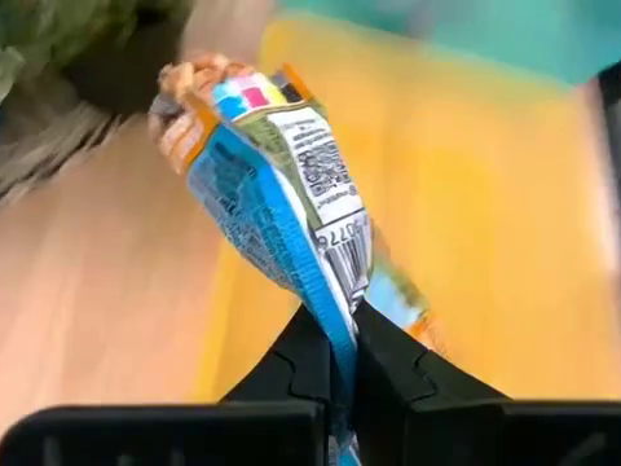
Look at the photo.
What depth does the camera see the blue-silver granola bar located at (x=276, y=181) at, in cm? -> 8.6cm
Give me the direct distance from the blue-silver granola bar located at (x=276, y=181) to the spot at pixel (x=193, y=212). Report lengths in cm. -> 16.7cm
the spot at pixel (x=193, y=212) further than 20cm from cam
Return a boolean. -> true
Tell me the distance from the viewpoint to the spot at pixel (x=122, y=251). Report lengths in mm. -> 224mm
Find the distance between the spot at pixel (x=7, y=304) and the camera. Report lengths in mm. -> 201mm
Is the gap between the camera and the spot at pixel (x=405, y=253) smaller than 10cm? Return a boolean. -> false
